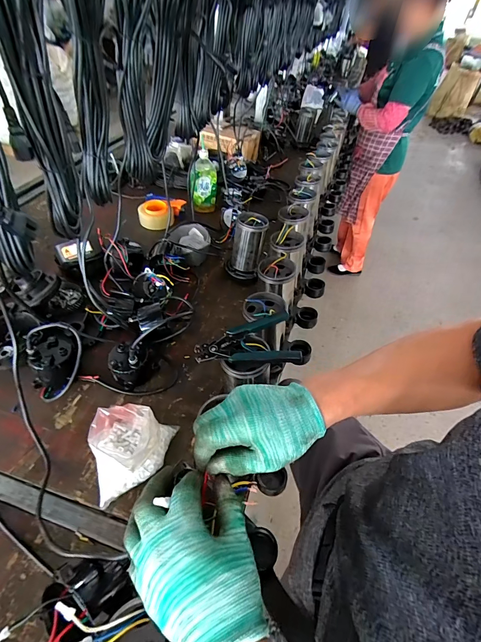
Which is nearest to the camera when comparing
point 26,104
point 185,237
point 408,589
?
point 408,589

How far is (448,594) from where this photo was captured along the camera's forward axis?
0.208 m

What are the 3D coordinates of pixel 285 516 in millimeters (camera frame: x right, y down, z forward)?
(176, 757, 1230)

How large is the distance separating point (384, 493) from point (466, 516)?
0.361 ft

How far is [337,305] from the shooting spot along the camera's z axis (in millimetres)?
2016

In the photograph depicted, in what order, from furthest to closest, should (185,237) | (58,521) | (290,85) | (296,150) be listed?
(290,85), (296,150), (185,237), (58,521)

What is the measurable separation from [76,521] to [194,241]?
791mm

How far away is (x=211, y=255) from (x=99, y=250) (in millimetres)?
316

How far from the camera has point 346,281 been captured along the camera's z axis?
217.8cm

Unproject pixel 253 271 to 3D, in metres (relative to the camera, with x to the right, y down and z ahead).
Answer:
(0.040, -0.146, 0.940)

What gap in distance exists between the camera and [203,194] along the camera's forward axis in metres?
1.156

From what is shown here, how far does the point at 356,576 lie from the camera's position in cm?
29.5

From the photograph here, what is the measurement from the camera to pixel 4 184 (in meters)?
0.419

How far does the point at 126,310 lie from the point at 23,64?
48.0cm

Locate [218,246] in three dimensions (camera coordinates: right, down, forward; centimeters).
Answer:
(-7.5, -24.8, 106.8)

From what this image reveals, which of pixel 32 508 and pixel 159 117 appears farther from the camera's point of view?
pixel 159 117

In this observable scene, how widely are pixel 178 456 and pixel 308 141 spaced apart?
5.533ft

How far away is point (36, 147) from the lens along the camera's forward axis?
450mm

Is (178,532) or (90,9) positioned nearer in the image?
(178,532)

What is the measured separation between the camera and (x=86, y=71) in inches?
19.20

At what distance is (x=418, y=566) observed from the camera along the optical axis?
9.46 inches

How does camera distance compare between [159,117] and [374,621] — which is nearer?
[374,621]

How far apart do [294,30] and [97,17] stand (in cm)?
126.1
